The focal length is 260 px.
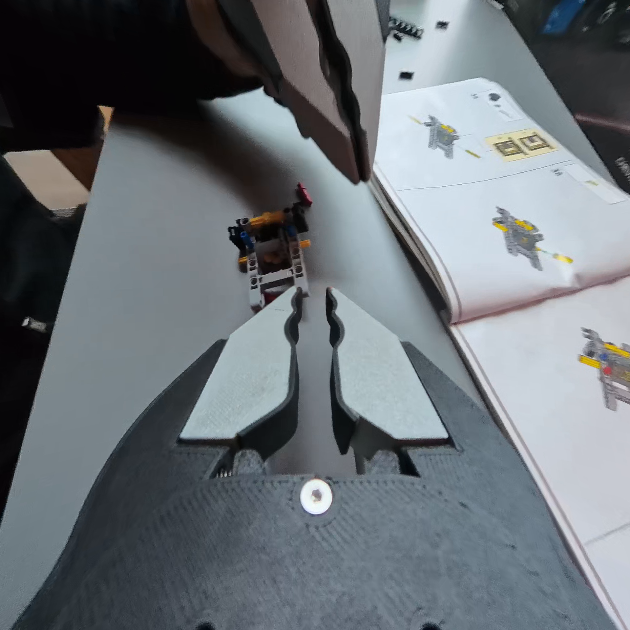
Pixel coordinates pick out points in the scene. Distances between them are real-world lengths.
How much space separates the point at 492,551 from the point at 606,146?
0.38 m

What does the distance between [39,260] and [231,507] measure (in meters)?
0.30

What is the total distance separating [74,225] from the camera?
0.35 m

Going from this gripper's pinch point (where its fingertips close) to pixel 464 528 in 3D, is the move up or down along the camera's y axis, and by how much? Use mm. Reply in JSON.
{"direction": "down", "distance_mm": 51}

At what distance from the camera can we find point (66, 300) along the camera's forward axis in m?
0.19

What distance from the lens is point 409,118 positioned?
0.896ft

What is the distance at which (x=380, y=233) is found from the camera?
21.8 centimetres

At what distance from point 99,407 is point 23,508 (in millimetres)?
56

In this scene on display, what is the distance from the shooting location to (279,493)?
1.97 inches

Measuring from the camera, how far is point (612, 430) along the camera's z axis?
6.21 inches

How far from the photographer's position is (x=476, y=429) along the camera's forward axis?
0.218 feet

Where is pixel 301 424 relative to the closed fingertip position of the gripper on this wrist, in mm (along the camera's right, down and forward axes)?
(-8, 80, 7)

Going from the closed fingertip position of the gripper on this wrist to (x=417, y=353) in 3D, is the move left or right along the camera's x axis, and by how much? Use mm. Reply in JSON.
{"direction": "right", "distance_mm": 35}

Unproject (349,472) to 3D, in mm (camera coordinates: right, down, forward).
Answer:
(20, 89, 150)

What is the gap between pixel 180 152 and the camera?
0.824 feet

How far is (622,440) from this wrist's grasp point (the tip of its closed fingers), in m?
0.20

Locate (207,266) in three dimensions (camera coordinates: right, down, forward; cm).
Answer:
(-8.2, -3.7, 20.2)

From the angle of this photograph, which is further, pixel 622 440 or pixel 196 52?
pixel 196 52

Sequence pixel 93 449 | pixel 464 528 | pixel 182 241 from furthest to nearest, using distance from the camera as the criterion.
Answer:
1. pixel 182 241
2. pixel 93 449
3. pixel 464 528

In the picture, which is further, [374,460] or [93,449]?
[93,449]

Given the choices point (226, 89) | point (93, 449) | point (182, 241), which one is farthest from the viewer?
point (226, 89)

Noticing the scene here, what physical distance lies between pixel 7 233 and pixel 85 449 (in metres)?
0.19

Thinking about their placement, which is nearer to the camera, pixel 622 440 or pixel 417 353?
pixel 417 353

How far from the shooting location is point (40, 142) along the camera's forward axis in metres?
0.28

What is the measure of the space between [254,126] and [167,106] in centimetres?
8.8

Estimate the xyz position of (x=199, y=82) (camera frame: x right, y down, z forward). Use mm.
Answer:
(-106, -212, 241)

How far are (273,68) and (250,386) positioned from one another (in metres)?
0.15
